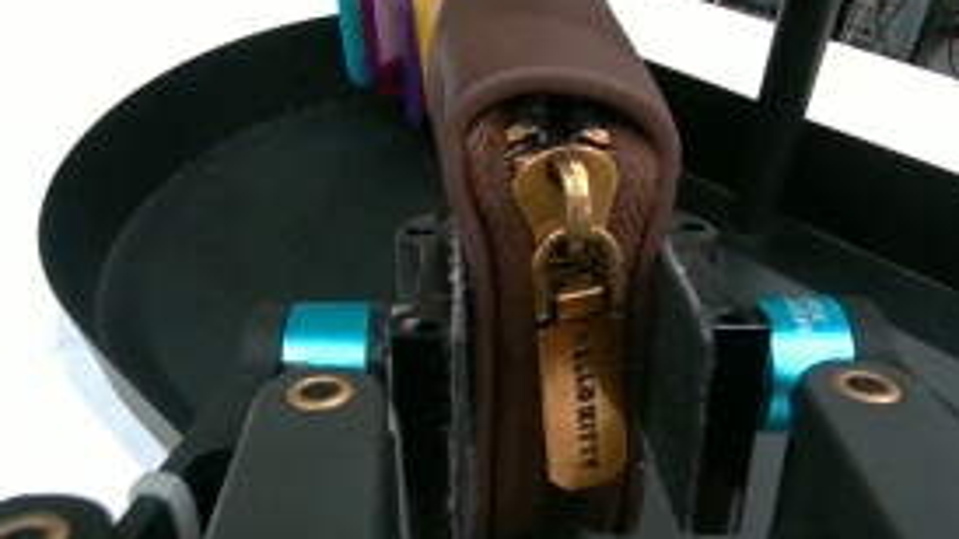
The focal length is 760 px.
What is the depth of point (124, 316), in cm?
19.0
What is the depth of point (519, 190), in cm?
9.3
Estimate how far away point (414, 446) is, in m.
0.09
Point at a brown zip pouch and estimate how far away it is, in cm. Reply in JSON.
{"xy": [554, 127], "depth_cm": 9.4}
